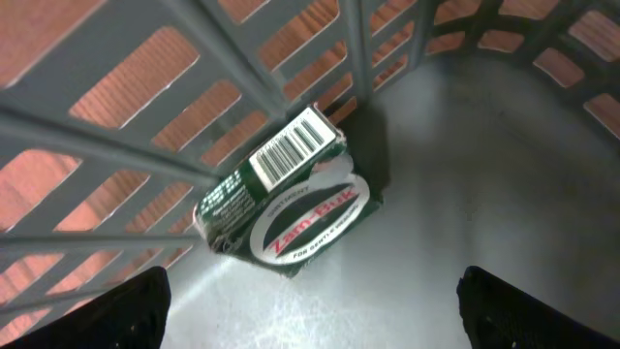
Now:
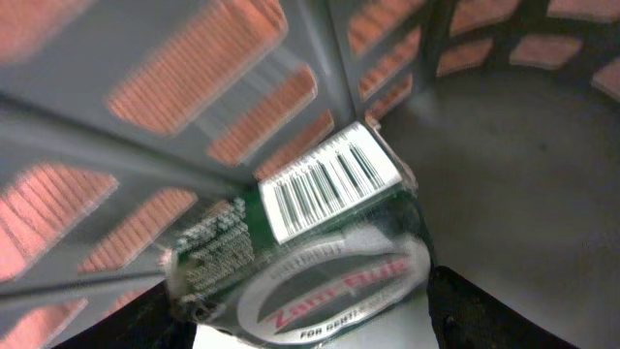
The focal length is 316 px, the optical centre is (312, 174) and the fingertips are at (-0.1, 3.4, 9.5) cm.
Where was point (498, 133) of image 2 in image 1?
[468, 102]
